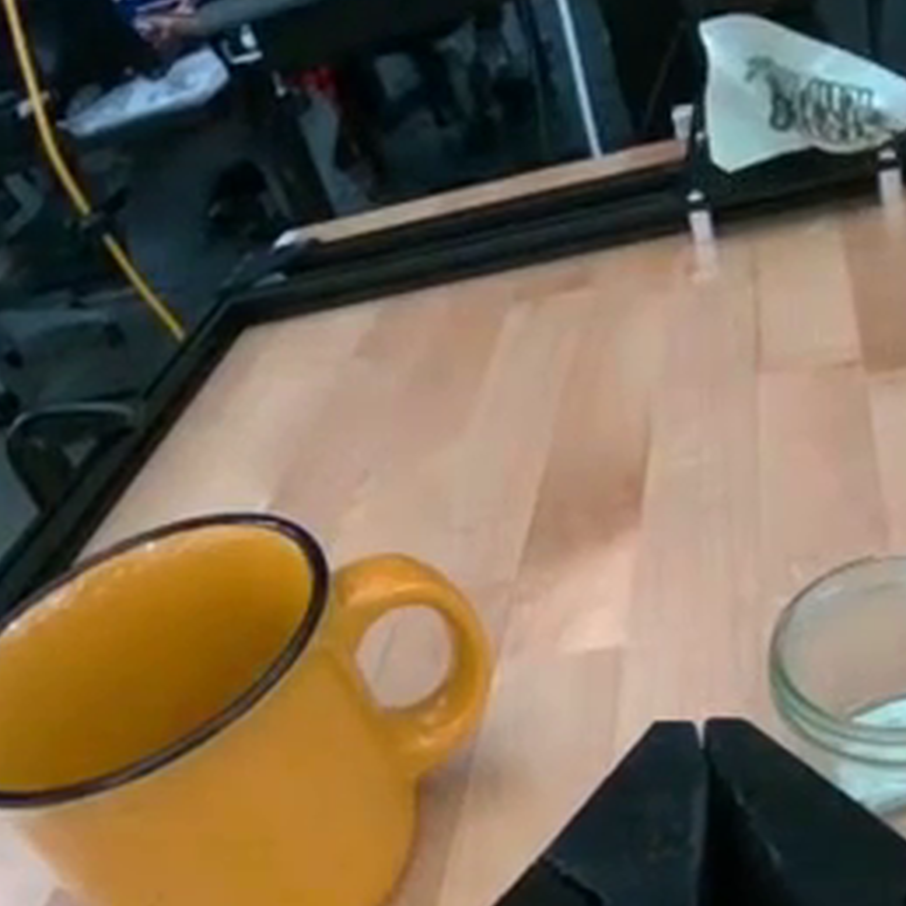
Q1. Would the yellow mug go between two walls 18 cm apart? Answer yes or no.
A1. Yes

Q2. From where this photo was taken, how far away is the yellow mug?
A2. Approximately 35.0 cm

